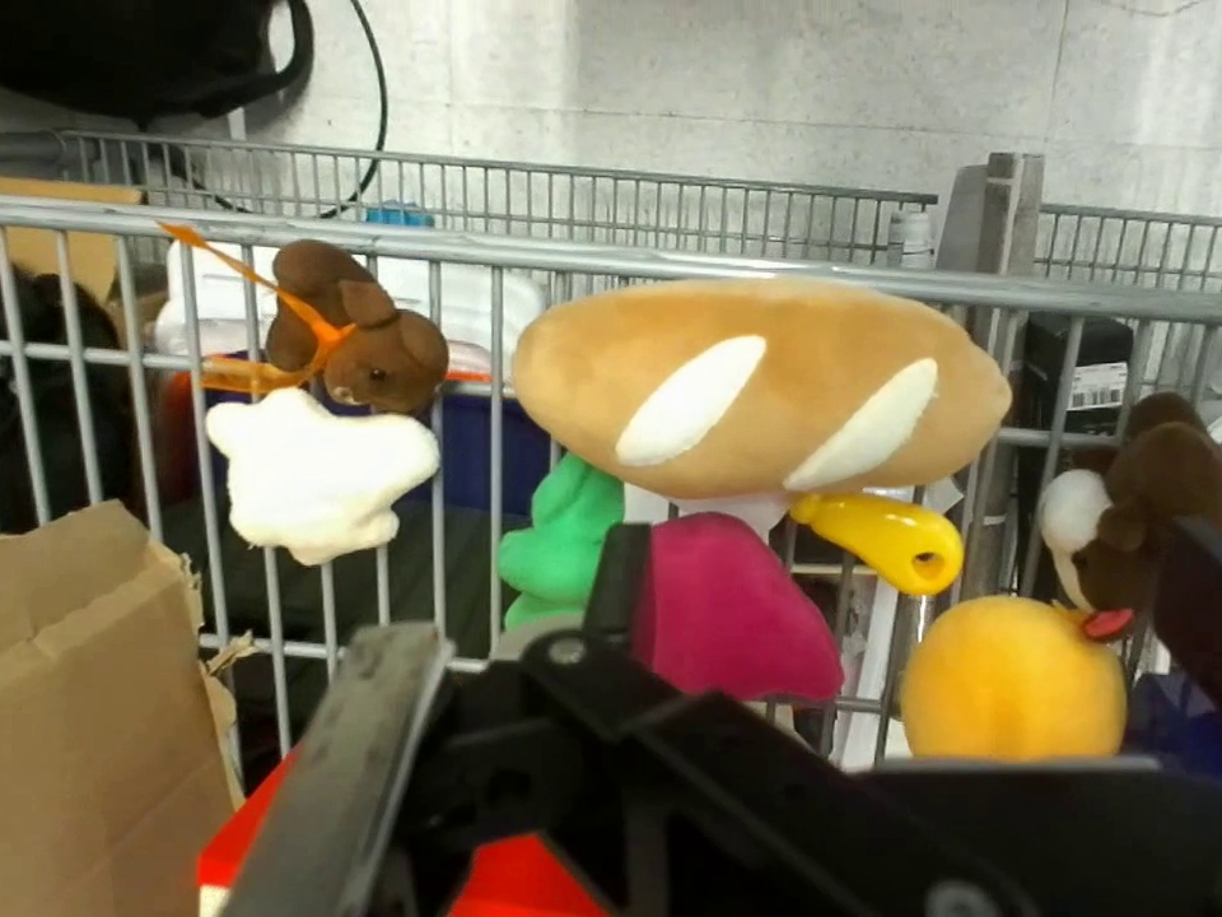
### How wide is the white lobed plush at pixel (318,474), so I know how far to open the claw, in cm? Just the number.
6.4

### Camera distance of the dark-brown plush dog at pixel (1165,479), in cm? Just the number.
25.8

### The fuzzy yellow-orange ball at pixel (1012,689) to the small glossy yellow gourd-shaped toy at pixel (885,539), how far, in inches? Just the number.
2.3

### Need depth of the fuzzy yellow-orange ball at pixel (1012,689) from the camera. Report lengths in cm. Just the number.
27.0

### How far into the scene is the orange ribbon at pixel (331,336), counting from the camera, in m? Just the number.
0.271

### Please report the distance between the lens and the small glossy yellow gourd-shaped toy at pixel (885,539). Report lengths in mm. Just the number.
293

